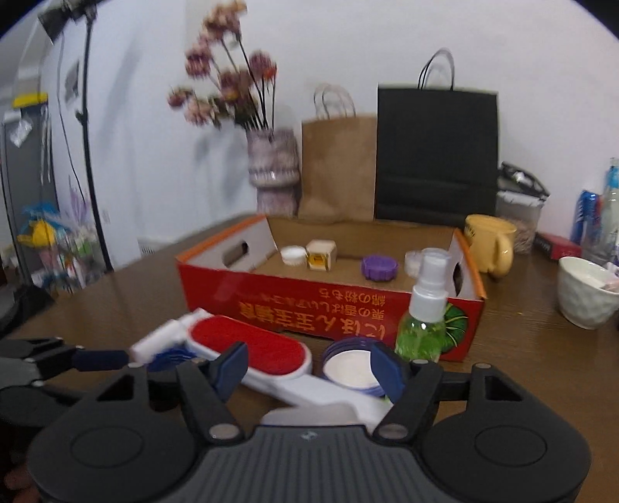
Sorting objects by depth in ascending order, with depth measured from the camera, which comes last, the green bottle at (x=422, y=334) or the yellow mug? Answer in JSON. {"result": "the yellow mug"}
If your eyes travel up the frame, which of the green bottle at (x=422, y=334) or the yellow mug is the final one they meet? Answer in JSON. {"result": "the yellow mug"}
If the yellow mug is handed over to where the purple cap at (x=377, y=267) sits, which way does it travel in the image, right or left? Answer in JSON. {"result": "left"}
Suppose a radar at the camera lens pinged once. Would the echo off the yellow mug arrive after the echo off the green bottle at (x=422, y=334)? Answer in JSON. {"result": "yes"}
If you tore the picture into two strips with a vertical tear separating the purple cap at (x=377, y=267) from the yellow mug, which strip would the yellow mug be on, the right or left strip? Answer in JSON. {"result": "right"}
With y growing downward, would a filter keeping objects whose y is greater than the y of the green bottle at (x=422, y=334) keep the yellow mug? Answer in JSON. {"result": "no"}
